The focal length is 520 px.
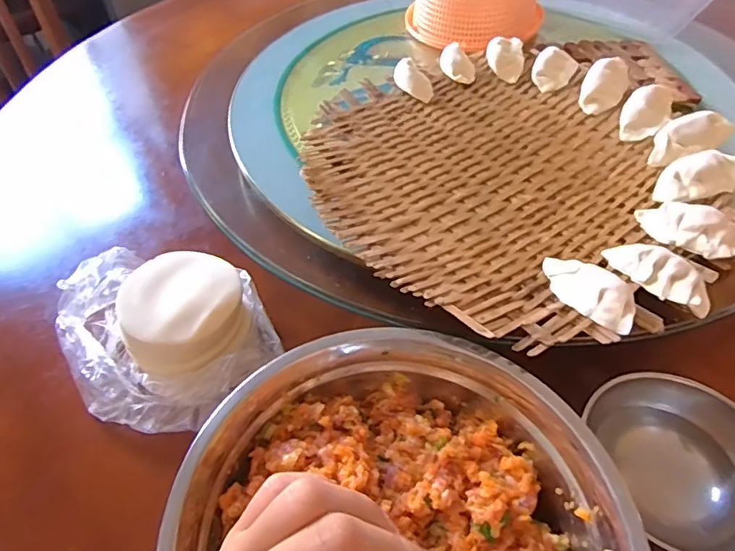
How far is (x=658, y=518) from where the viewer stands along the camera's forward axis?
0.32 metres

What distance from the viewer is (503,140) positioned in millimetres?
524

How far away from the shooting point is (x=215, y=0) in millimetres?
841

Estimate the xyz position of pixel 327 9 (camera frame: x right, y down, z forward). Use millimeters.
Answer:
(-59, -391, 755)

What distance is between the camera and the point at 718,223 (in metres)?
0.41

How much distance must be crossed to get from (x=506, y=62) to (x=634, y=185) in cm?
20.1

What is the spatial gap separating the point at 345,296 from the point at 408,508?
166mm

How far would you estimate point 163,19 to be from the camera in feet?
2.73

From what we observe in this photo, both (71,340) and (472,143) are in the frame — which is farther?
(472,143)

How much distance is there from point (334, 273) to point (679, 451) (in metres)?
0.26

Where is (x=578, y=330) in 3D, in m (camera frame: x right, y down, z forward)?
(0.136, 0.036, 0.342)

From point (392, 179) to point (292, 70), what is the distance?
0.26 meters

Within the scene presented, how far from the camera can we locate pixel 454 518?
0.992 feet

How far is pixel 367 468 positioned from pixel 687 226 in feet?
1.03

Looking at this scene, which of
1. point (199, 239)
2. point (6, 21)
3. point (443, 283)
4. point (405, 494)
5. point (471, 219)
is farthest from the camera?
point (6, 21)

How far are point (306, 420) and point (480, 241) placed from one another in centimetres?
19.5

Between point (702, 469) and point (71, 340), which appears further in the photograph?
point (71, 340)

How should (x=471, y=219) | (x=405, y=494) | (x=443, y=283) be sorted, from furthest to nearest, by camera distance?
(x=471, y=219), (x=443, y=283), (x=405, y=494)

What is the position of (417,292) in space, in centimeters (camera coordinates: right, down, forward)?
(3.3, 1.1, 34.8)

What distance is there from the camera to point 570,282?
1.235ft

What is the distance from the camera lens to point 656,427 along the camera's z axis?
339 mm

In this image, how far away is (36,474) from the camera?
13.73 inches

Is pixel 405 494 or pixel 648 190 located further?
pixel 648 190
